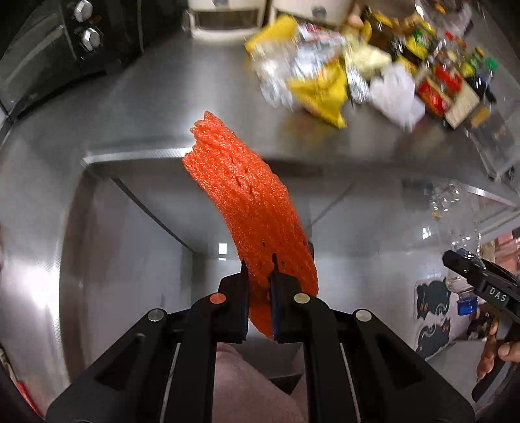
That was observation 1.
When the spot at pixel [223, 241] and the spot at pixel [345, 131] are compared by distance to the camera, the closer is the spot at pixel [345, 131].
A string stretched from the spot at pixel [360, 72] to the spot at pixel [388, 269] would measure 1071 millimetres.
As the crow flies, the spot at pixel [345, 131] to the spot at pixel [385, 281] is 1050 millimetres.
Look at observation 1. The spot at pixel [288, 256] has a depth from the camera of 103 millimetres.
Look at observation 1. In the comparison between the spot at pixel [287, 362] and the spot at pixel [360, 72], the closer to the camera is the spot at pixel [360, 72].
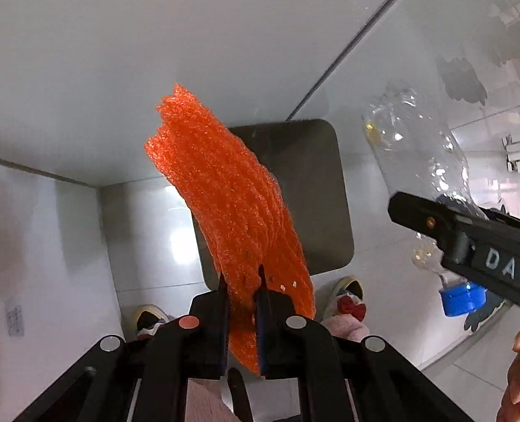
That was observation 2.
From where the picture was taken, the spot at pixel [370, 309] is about 730 millimetres away.
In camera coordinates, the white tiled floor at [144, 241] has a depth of 597 millimetres.
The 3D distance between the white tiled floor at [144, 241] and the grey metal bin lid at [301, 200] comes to 457 millimetres.
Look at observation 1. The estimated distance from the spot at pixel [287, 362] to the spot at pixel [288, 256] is 978 millimetres.
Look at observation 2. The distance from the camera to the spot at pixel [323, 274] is 694 millimetres.
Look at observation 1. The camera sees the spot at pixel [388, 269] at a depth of 940 millimetres.
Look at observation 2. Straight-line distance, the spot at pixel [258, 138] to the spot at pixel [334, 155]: 102 millimetres.
